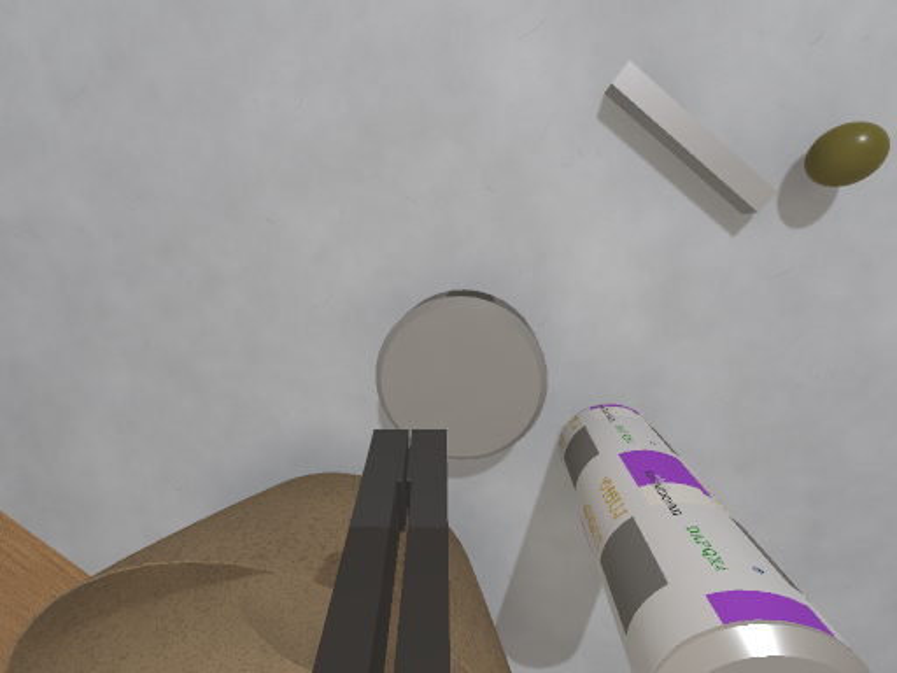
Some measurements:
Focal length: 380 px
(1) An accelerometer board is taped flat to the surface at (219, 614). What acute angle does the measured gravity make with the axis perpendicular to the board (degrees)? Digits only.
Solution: 70
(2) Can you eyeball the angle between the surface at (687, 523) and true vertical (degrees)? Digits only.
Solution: 0
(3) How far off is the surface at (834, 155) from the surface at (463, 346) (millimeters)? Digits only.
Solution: 174
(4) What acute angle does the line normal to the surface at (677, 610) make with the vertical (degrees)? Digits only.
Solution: 90
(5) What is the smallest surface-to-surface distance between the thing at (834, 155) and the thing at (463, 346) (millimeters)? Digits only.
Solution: 139
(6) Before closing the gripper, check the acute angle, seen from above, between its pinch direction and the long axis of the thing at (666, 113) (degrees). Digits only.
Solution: 38
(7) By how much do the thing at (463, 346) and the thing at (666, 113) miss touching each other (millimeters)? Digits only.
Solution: 104
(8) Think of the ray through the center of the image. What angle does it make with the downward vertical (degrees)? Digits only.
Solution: 15
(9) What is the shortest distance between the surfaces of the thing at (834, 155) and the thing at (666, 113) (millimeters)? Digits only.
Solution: 14
